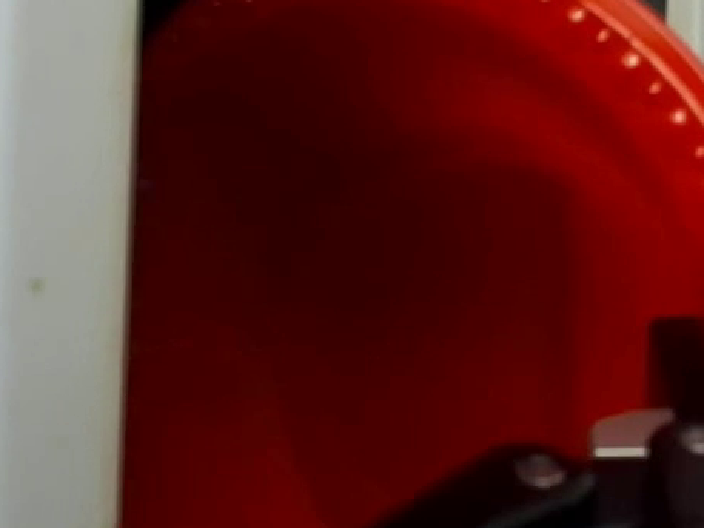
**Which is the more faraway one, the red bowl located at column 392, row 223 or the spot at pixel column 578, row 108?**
That's the red bowl located at column 392, row 223.

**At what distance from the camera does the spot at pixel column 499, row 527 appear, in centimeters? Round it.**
Its depth is about 11cm.

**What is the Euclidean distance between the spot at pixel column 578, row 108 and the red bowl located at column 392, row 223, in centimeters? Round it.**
Somewhere around 5cm.

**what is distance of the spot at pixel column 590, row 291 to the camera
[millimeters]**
189mm or so.

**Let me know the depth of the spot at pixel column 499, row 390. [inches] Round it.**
About 8in.

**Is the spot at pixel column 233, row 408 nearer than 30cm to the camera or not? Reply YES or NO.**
YES

